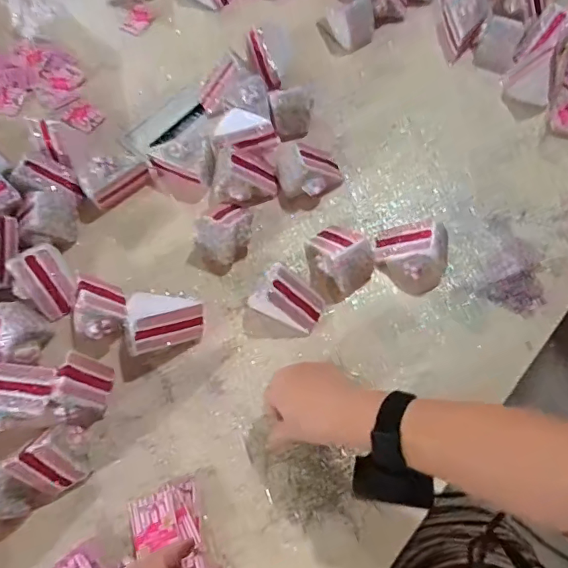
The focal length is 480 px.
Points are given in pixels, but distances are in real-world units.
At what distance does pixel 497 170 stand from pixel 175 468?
0.574 meters

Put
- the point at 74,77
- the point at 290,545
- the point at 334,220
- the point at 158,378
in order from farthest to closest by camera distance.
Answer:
the point at 74,77, the point at 334,220, the point at 158,378, the point at 290,545

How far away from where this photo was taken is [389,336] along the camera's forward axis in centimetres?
60.4

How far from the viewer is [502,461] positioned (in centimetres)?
35.2

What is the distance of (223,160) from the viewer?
0.629m

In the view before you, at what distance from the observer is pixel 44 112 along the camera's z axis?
28.55 inches

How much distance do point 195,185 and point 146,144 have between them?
115 mm

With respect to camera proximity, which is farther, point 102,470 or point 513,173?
point 513,173

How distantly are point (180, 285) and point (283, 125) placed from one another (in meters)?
0.276

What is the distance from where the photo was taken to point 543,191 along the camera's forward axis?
666 millimetres

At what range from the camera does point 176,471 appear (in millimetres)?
549

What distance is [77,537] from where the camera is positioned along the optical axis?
52.9cm

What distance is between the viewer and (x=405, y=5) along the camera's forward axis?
80.4 cm

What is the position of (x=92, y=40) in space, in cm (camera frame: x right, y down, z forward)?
(-31.9, -40.6, 78.6)

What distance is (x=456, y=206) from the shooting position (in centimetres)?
65.9

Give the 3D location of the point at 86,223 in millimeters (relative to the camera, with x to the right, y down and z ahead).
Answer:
(-271, -84, 659)

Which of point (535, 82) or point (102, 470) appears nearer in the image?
point (102, 470)

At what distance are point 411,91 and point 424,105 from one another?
3.7cm

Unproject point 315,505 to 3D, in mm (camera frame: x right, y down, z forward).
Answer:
(34, 238, 533)

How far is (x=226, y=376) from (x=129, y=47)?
569mm

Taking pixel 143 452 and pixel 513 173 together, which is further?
pixel 513 173

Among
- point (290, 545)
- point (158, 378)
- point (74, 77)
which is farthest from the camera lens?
point (74, 77)

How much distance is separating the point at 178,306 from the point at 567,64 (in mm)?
698
